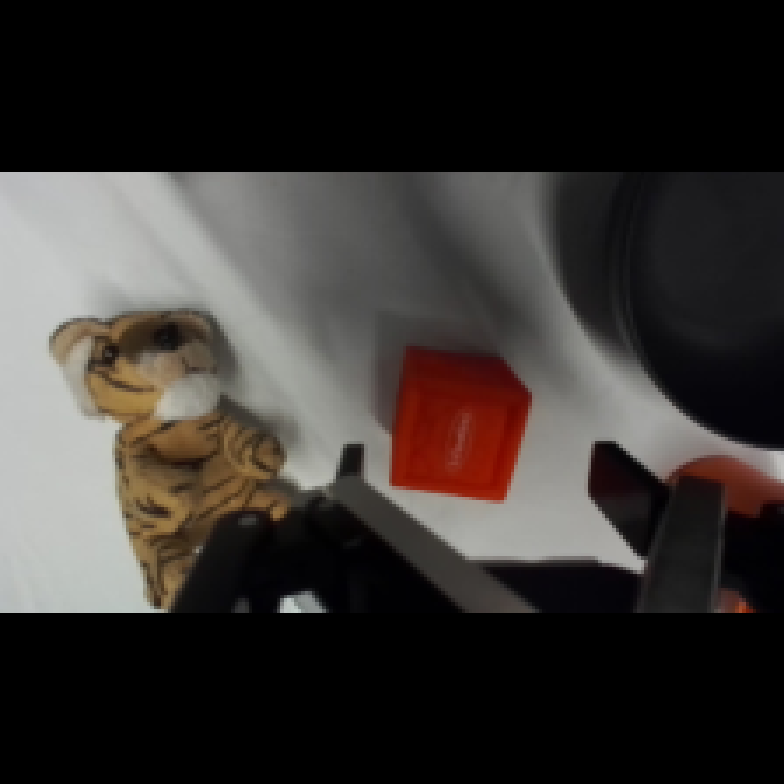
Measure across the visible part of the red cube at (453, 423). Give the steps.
Physical span ≈ 5.8 cm
Edges: (397, 415), (522, 434)
Apparent span = √((522 − 397)² + (434 − 415)²) = 126 px
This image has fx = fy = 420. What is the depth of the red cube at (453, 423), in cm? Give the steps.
Depth = focal length × physical span ÷ apparent span = 420 × 5.8 ÷ 126 = 19.3 cm
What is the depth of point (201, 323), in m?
0.211
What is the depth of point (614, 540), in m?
0.269
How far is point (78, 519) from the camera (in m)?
0.270
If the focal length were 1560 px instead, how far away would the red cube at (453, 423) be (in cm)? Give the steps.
Depth = focal length × physical span ÷ apparent span = 1560 × 5.8 ÷ 126 = 71.8 cm
